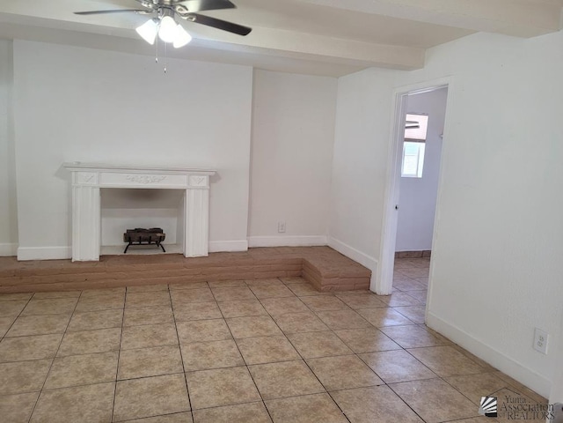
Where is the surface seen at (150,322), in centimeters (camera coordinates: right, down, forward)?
(-107, 91, 330)

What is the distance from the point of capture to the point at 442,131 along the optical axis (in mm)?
5734

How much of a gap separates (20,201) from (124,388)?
9.06 feet

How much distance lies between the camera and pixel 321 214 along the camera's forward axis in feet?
17.7

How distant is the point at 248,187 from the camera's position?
4.93 meters

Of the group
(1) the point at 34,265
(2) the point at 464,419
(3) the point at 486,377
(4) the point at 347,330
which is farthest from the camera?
(1) the point at 34,265

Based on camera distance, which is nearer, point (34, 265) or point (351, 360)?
point (351, 360)

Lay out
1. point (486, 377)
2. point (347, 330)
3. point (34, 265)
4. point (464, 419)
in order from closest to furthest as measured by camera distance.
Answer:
point (464, 419) → point (486, 377) → point (347, 330) → point (34, 265)

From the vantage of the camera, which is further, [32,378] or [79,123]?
[79,123]

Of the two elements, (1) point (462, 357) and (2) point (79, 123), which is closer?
(1) point (462, 357)

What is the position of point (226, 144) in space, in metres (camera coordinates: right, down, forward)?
(-0.65, -0.79, 4.77)

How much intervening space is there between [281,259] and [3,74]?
3496 mm

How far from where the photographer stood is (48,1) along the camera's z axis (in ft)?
8.97

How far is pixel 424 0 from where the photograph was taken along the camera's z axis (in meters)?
2.27

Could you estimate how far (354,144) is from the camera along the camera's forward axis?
481cm

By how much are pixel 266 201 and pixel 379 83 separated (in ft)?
6.43

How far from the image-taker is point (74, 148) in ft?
14.1

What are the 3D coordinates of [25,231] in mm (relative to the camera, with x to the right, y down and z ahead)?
(-2663, 206, 4195)

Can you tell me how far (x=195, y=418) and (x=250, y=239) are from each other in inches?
122

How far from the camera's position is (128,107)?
174 inches

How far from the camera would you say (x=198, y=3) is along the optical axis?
7.07ft

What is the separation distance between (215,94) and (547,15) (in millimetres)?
3252

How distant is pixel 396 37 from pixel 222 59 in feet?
6.39
